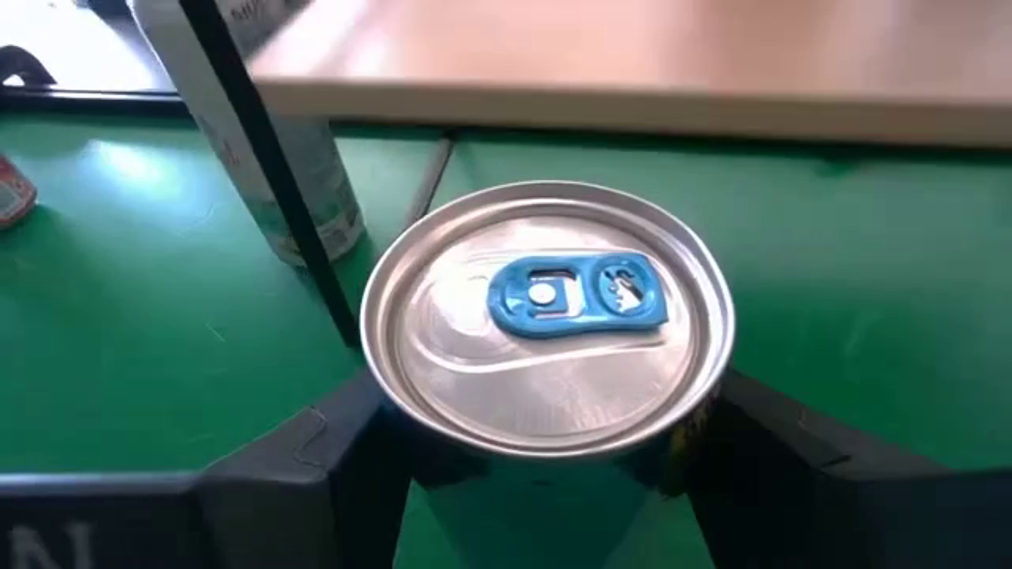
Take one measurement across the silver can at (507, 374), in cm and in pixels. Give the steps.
Physical span ≈ 4.8 cm
Endpoints: (373, 374), (720, 374)
Apparent span = 720 − 373 = 347 px
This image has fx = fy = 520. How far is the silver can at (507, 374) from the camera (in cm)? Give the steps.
Depth = focal length × physical span ÷ apparent span = 520 × 4.8 ÷ 347 = 7.2 cm
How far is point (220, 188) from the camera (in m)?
0.382
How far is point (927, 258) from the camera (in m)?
0.282
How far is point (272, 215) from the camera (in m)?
0.269
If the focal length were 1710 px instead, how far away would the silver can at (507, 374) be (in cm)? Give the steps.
Depth = focal length × physical span ÷ apparent span = 1710 × 4.8 ÷ 347 = 23.7 cm
